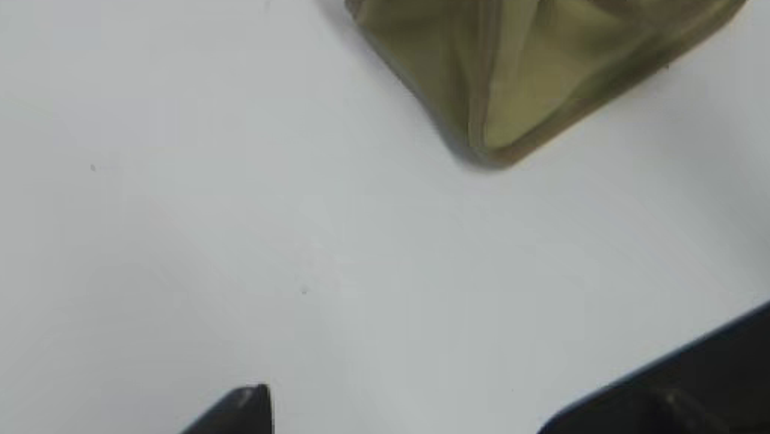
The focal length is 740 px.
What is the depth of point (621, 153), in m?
0.412
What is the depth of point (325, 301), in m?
0.365
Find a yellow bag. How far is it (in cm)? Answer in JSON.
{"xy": [560, 11], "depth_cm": 35.5}
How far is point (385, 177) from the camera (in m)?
0.399
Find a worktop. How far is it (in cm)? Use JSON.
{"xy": [184, 207], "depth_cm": 38.6}
